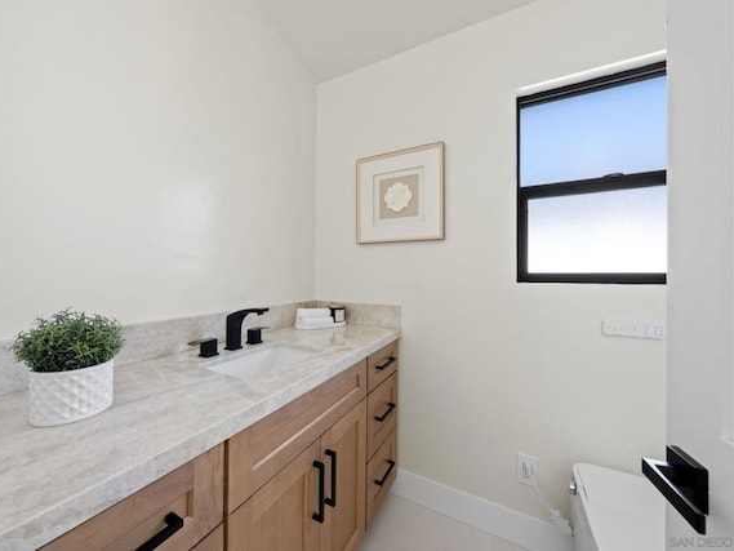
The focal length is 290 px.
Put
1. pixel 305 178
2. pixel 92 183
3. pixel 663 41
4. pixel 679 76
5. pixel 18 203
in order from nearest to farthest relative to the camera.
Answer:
1. pixel 679 76
2. pixel 18 203
3. pixel 92 183
4. pixel 663 41
5. pixel 305 178

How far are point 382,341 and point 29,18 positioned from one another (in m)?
1.61

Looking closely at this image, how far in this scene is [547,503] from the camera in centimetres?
136

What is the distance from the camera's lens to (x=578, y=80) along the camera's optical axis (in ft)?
4.45

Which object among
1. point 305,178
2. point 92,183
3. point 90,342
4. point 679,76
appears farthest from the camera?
point 305,178

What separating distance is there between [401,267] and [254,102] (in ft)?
3.88

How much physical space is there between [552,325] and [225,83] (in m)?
1.88

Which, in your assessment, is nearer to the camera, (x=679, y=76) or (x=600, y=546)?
(x=679, y=76)

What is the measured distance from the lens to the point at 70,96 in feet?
2.77

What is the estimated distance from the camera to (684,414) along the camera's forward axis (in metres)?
0.48

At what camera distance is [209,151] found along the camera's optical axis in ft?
4.10

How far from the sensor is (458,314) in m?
1.54

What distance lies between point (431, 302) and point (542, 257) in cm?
57

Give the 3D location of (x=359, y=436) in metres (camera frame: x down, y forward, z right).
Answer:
(0.68, 1.22, -0.04)

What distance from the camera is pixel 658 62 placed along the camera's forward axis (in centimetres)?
123

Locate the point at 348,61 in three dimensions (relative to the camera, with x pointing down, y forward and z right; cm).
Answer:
(-131, 175, -12)

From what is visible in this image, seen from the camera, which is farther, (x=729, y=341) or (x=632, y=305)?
(x=632, y=305)

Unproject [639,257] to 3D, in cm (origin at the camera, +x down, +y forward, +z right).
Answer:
(-8, 127, 113)

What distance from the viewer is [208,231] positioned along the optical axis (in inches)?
49.4

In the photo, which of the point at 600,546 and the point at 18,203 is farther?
the point at 600,546

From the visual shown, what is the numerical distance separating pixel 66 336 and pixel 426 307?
55.8 inches

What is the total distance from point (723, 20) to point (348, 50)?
1.71 m

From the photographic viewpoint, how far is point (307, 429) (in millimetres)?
890
